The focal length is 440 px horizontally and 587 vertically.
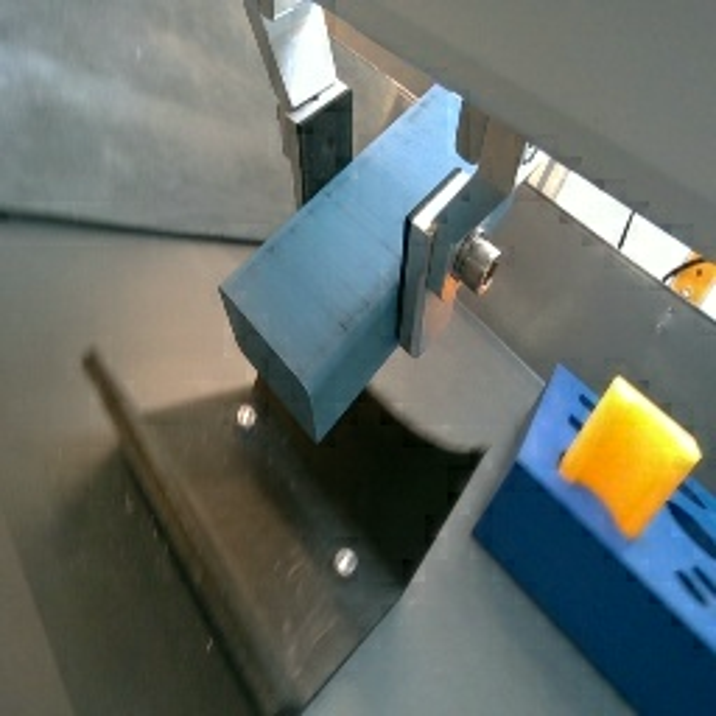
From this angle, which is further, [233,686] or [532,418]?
[532,418]

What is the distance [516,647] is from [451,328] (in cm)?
33.0

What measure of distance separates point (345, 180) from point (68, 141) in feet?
0.797

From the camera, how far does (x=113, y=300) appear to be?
0.837ft

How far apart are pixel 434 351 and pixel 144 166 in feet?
0.951

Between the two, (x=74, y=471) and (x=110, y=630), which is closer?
(x=110, y=630)

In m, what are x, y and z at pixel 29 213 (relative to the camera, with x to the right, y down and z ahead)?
(-0.196, -0.066, 0.264)

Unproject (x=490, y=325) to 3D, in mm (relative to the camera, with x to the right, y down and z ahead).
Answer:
(191, -33, 593)

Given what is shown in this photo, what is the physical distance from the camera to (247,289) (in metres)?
0.122

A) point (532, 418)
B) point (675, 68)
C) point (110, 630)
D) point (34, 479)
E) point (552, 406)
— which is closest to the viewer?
point (675, 68)

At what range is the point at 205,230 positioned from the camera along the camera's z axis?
362 millimetres

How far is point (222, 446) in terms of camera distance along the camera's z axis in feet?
0.692

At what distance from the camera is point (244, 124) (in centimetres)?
40.8

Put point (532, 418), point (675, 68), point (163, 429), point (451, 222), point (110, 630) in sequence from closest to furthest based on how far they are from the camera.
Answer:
point (675, 68)
point (451, 222)
point (110, 630)
point (163, 429)
point (532, 418)

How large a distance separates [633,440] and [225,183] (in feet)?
1.114

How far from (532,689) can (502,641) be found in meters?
0.020

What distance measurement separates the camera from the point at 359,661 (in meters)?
0.179

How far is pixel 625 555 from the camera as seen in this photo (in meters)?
0.235

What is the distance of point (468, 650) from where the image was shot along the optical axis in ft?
0.689

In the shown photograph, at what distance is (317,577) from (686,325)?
50.8 centimetres

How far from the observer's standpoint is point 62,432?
18.3cm

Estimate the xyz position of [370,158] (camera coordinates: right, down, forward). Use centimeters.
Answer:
(0.7, -4.9, 14.3)

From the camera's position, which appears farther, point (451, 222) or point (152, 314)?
point (152, 314)
